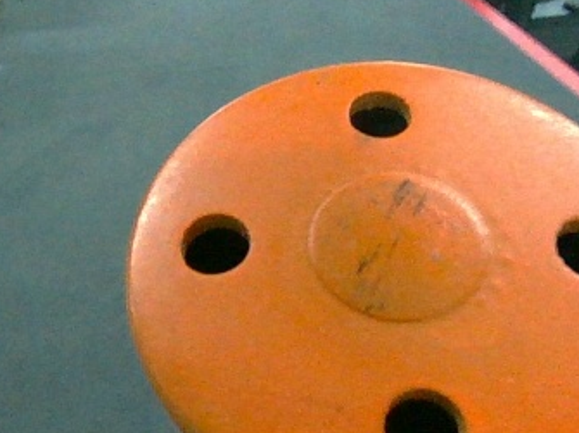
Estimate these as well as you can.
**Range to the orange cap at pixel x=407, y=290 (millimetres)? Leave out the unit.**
62

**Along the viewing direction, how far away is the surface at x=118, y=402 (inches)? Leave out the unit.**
14.4

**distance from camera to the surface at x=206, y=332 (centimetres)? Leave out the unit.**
6.2

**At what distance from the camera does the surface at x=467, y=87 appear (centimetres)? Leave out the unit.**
7.3

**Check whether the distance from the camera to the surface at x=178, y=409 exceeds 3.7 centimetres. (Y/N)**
Y

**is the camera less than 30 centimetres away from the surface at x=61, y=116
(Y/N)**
N

